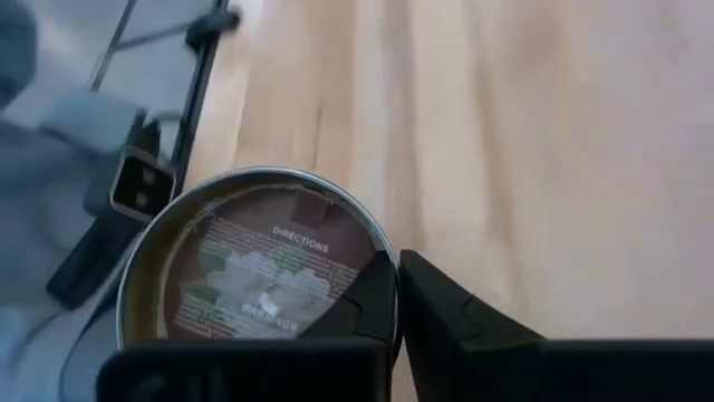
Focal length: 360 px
Q: Which is the closer of the two, point 563,75 or point 241,287?
A: point 241,287
Q: In this picture, how far from the camera is point 518,85, in centimeters? Round it. Say it as you would aloud.
A: twenty-two centimetres
Q: What's the depth of point 260,211 in this frame, in centimeters? Round it. Say it as you would aloud.
A: twelve centimetres
Q: Is point 605,145 further back in the scene than point 277,158? Return a boolean.
A: false
